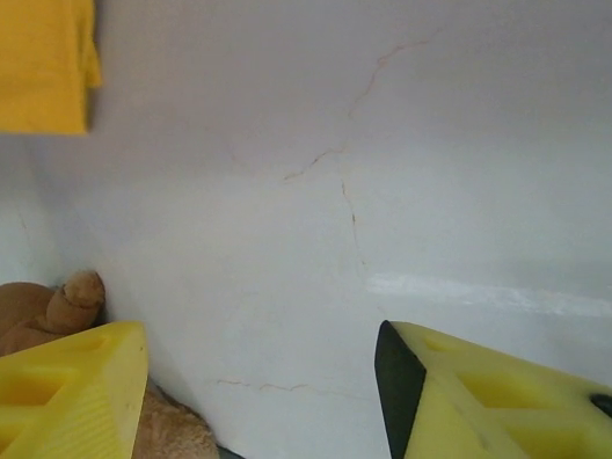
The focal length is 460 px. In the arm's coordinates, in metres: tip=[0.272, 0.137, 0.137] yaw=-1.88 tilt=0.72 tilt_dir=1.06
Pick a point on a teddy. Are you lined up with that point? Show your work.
Teddy: at (19, 317)
Where the gripper would land if lowered straight down: (466, 188)
Error right in the picture ≈ -0.372 m
Error up in the picture ≈ -0.210 m
Picture right, in the arm's axes = (cos(yaw), sin(yaw)) = (cos(-1.88), sin(-1.88)) = (-0.304, -0.953)
Picture up, in the arm's axes = (-sin(yaw), cos(yaw)) = (0.953, -0.304)
Move = error right × picture right + error up × picture up = -0.372 × (-0.304, -0.953) + (-0.210) × (0.953, -0.304) = (-0.087, 0.418) m
Goal = tip + move = (0.272, 0.137) + (-0.087, 0.418) = (0.185, 0.555) m
Distance to move = √((-0.087)² + 0.418²) = 0.427 m
Lined up (within 0.02 m)? 0.427 ≥ 0.02, so no
